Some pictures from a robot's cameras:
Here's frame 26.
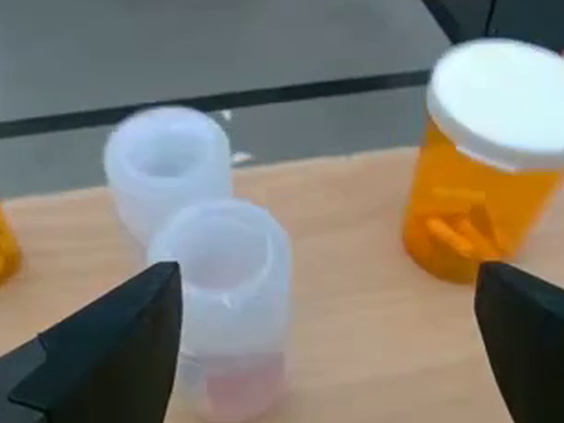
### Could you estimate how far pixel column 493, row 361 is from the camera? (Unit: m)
Depth: 0.10 meters.

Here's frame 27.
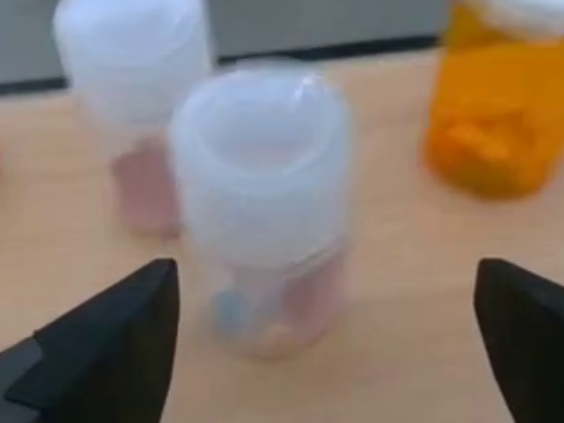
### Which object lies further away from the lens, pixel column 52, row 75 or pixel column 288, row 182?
Pixel column 52, row 75, by depth.

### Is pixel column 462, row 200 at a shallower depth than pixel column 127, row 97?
No

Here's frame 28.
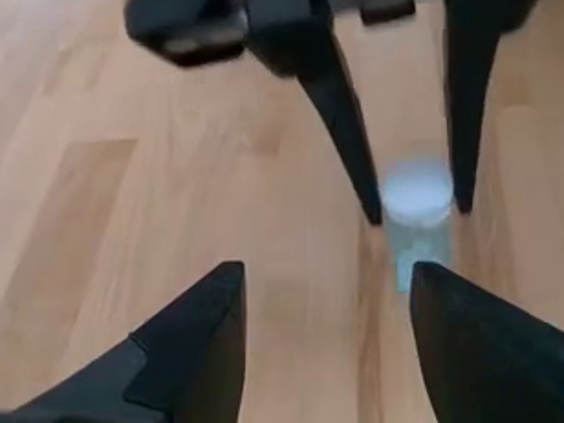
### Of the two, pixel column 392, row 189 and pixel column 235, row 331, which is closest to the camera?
That's pixel column 235, row 331.

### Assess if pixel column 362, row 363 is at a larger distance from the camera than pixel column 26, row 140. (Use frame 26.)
No

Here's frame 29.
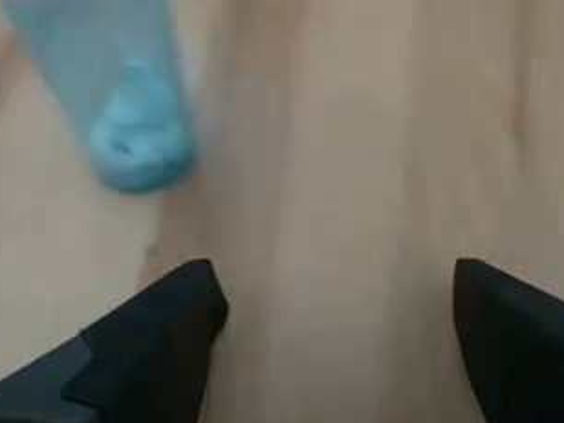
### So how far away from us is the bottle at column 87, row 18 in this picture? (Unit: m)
Roughly 0.07 meters from the viewpoint.

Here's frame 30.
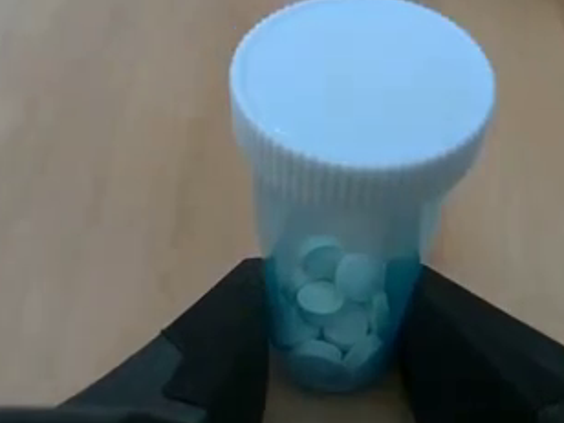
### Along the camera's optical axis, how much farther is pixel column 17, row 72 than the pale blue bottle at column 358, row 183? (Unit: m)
About 0.10 meters.

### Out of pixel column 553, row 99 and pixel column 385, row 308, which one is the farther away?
That's pixel column 553, row 99.

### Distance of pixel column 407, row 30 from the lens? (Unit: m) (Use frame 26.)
1.94 meters, roughly.

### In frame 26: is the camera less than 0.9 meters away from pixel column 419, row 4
No

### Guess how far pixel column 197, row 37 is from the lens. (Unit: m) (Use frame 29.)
The camera is 0.13 meters from pixel column 197, row 37.

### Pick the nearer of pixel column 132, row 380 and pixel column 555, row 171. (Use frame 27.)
Pixel column 132, row 380 is in front.

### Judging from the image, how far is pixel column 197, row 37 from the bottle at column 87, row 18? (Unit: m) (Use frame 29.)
roughly 0.06 meters

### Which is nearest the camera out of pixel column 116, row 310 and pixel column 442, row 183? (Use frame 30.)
Pixel column 442, row 183 is nearer the lens.

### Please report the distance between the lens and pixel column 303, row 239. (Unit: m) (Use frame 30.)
Roughly 0.07 meters.

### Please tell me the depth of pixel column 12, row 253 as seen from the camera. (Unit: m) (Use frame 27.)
Pixel column 12, row 253 sits about 0.15 meters away.

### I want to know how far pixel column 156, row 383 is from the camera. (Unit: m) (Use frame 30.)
Pixel column 156, row 383 sits about 0.06 meters away.

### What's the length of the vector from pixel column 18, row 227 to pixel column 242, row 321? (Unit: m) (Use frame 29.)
The distance is about 0.05 meters.

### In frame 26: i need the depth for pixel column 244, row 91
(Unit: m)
The camera is 1.72 meters from pixel column 244, row 91.

